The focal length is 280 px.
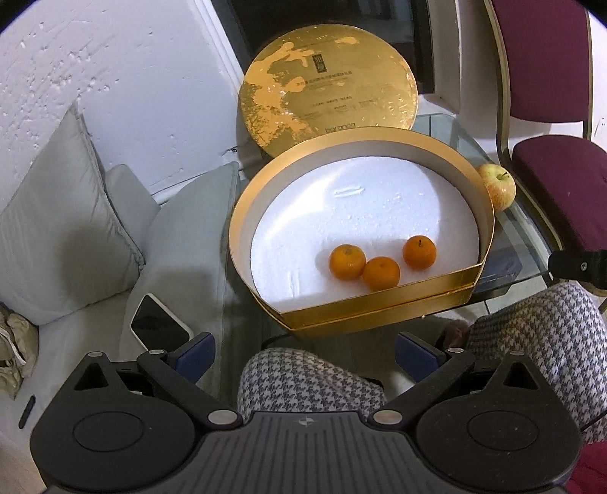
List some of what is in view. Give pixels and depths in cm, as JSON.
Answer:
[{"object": "gold box", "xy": [379, 300], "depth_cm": 28.9}]

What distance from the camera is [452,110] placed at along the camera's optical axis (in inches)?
23.21

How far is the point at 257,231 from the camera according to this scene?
0.47 metres

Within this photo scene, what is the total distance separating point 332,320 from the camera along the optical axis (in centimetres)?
31.4

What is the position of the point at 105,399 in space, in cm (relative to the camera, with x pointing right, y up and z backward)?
(-5.4, -3.6, -5.5)

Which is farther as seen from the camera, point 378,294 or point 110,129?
point 110,129

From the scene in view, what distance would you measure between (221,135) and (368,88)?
349mm

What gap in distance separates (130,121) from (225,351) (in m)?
0.57

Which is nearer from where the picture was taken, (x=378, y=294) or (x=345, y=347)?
(x=378, y=294)

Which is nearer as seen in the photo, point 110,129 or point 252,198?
point 252,198

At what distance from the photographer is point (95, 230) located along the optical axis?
492mm

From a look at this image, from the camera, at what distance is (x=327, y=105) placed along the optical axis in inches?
19.71

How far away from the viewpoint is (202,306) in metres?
0.43

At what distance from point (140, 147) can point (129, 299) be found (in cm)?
37.4

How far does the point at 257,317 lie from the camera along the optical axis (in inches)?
17.30

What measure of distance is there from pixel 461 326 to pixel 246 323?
1.642 ft

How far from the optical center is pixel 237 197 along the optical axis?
55.4 centimetres

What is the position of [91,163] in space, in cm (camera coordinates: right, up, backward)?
(-47.4, 22.3, -46.1)
